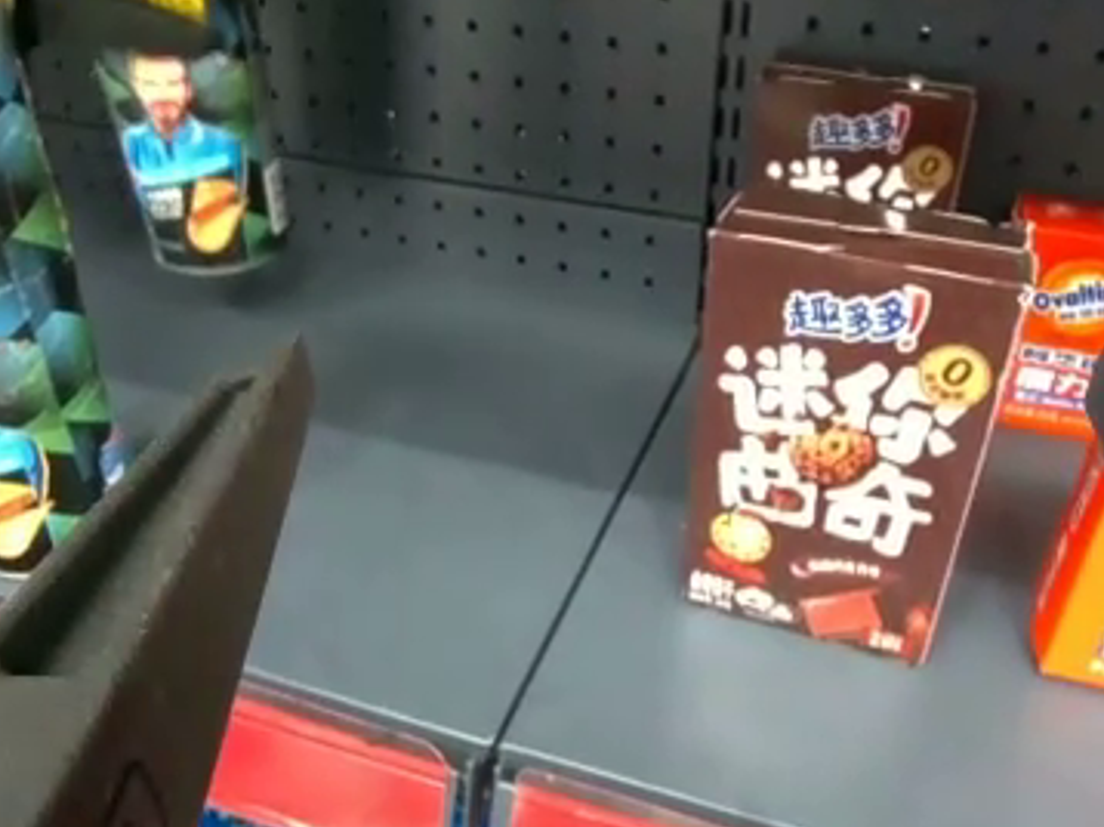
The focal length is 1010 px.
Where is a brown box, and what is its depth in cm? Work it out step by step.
Pixel: (865, 297)
Endpoints: (697, 379), (984, 451)
Size in the image = sqrt((984 - 697)^2 + (451 - 379)^2) = 296 px
True size ≈ 8.8 cm
Depth = focal length * true size / size in the image = 1010 * 8.8 / 296 = 30.0 cm
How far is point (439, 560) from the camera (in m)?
0.383
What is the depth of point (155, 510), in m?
0.093
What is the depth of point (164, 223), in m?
0.498
